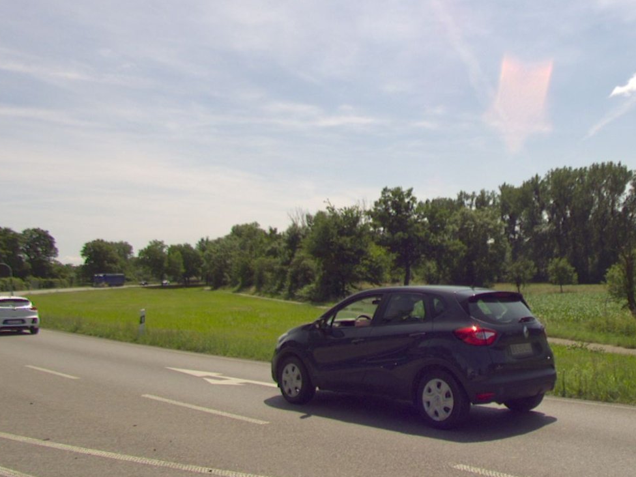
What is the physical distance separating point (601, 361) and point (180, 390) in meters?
6.61

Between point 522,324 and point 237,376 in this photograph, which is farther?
point 237,376

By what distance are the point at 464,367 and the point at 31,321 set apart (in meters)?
22.2

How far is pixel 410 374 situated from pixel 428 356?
1.25 feet

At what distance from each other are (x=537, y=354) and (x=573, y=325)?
0.58 m

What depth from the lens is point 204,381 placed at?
11350 mm

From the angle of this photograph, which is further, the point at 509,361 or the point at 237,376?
the point at 237,376

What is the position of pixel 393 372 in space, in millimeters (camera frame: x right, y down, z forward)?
(869, 1490, 7342)

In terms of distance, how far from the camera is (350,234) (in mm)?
62177

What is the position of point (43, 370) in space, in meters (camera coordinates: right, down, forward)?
(-5.40, 2.59, 13.90)

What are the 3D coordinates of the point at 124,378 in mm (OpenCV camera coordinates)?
(-3368, 2442, 12095)

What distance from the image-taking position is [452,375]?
6671mm

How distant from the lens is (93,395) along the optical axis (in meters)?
10.1

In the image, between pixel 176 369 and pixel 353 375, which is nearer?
pixel 353 375

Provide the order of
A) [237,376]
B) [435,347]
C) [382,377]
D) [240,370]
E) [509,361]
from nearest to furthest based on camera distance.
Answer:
[509,361] < [435,347] < [382,377] < [237,376] < [240,370]

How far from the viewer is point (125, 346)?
66.4 feet

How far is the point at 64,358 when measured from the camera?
1691cm

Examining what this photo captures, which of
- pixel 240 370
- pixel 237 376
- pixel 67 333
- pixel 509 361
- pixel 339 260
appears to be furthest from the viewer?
pixel 339 260

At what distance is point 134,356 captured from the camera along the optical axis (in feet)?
55.9

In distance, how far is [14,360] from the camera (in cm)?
1642

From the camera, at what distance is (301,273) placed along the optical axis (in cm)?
7466

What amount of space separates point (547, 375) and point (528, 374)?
0.62ft

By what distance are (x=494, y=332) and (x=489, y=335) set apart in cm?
7
